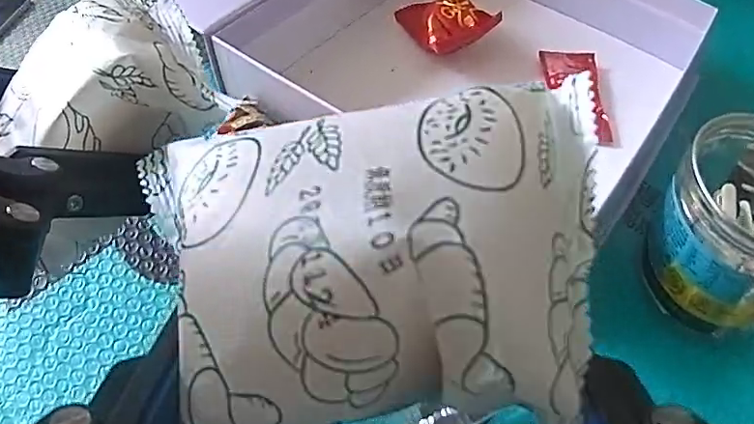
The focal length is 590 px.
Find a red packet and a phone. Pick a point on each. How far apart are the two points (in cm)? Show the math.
Red packet: pixel (447, 25), depth ≈ 36.0 cm
Phone: pixel (0, 12), depth ≈ 47.1 cm
Difference across the image ≈ 39.9 cm
Depth difference = 47.1 - 36.0 = 11.1 cm
Total distance = sqrt(difference across the image^2 + depth difference^2) = sqrt(39.9^2 + 11.1^2) = 41.4 cm
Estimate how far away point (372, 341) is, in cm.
8.5
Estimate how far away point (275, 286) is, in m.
0.087
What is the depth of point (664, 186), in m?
0.299
